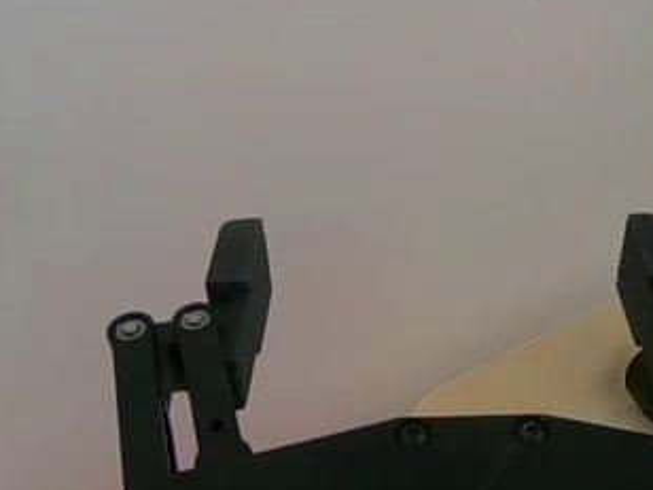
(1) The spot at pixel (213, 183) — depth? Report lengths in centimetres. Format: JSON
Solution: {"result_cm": 44.2}
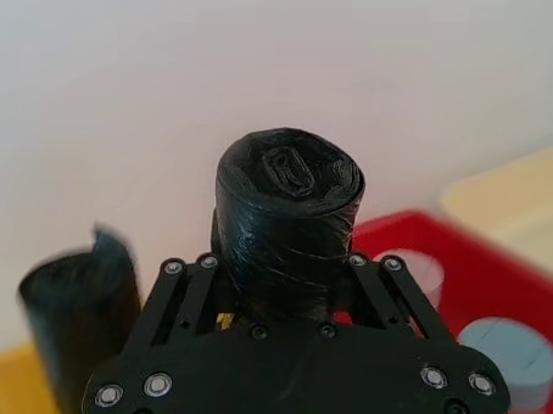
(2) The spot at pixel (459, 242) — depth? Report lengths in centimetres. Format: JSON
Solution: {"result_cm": 40.2}
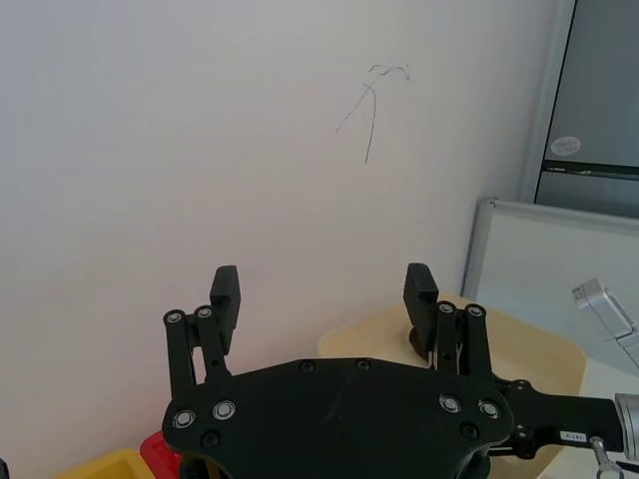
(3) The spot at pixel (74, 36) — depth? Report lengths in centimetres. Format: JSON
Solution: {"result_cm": 29.4}
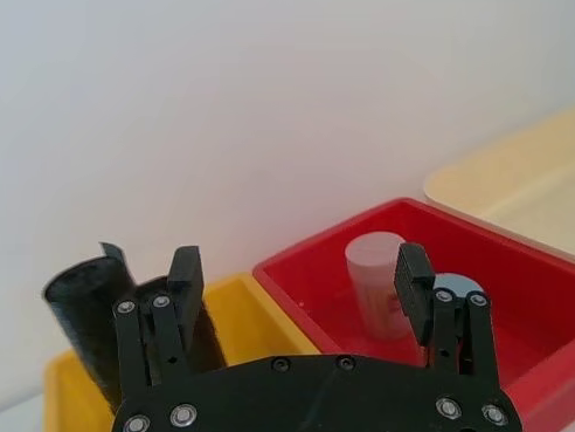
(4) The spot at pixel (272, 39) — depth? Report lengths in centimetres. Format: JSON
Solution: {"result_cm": 44.4}
